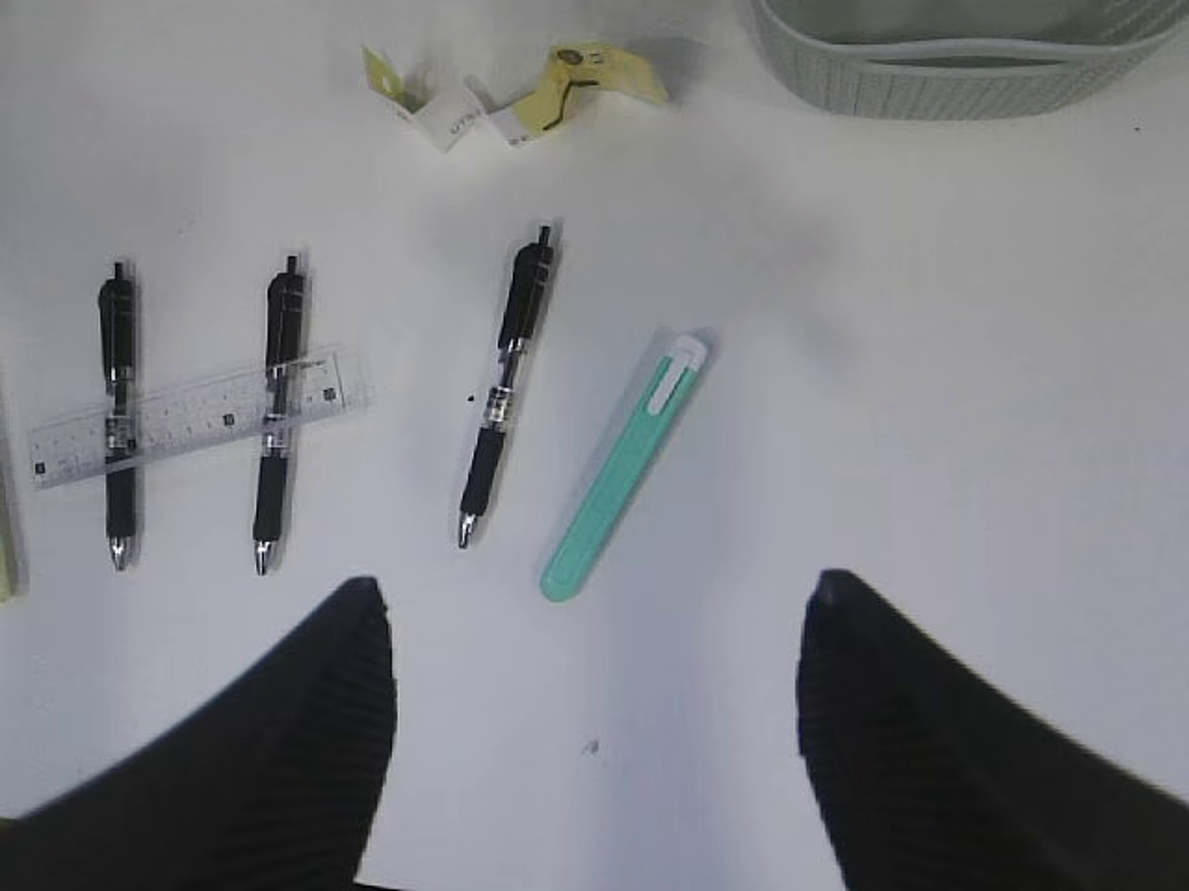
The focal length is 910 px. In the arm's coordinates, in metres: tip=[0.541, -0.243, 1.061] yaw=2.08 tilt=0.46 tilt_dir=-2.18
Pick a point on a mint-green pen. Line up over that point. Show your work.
Mint-green pen: pixel (675, 375)
Going straight down, the gripper lands at: (714, 460)
Gap right in the image ≈ -0.015 m
Gap up in the image ≈ 0.036 m
Image right, in the arm's axes = (cos(yaw), sin(yaw)) = (cos(2.08), sin(2.08)) = (-0.487, 0.873)
Image up, in the arm's axes = (-sin(yaw), cos(yaw)) = (-0.873, -0.487)
Move = gap right * image right + gap up * image up = -0.015 * (-0.487, 0.873) + 0.036 * (-0.873, -0.487) = (-0.024, -0.031) m
New position = tip + move = (0.541, -0.243) + (-0.024, -0.031) = (0.517, -0.274) m
Distance to move = sqrt((-0.024)^2 + (-0.031)^2) = 0.039 m
Already lined up (within 0.02 m)? 0.039 >= 0.02, so no
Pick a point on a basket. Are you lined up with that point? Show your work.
Basket: pixel (911, 60)
Going straight down, the gripper lands at: (714, 460)
Gap right in the image ≈ 0.068 m
Gap up in the image ≈ 0.135 m
Image right, in the arm's axes = (cos(yaw), sin(yaw)) = (cos(2.08), sin(2.08)) = (-0.487, 0.873)
Image up, in the arm's axes = (-sin(yaw), cos(yaw)) = (-0.873, -0.487)
Move = gap right * image right + gap up * image up = 0.068 * (-0.487, 0.873) + 0.135 * (-0.873, -0.487) = (-0.151, -0.006) m
New position = tip + move = (0.541, -0.243) + (-0.151, -0.006) = (0.390, -0.249) m
Distance to move = sqrt((-0.151)^2 + (-0.006)^2) = 0.151 m
Lined up (within 0.02 m)? 0.151 >= 0.02, so no
